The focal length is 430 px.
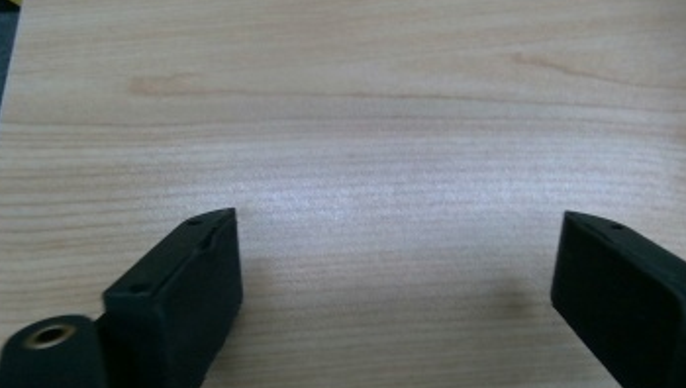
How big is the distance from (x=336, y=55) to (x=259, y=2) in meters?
0.03

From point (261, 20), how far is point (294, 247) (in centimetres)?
7.5

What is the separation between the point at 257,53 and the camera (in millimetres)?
133

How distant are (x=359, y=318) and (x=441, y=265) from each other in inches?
0.99

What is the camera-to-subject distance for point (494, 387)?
98mm

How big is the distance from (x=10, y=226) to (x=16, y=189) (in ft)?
0.04

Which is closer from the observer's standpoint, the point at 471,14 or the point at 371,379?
the point at 371,379

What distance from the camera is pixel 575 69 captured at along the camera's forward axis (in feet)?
0.43

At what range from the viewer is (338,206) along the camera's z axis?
115 millimetres

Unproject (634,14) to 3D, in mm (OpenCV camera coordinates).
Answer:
(96, -59, 138)

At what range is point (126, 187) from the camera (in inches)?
4.62

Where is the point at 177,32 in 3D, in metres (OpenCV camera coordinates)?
(-0.052, -0.050, 0.136)

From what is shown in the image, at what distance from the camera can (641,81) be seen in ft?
0.42

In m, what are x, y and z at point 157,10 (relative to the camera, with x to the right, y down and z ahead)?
(-0.059, -0.058, 0.139)

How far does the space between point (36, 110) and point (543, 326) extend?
0.15 m

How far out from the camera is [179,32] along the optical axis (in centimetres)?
13.6

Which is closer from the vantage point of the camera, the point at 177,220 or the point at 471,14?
the point at 177,220

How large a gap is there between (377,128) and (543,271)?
5.9 centimetres

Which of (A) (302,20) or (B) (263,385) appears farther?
(A) (302,20)

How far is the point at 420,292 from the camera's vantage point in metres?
0.11

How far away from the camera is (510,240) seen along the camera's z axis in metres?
0.11
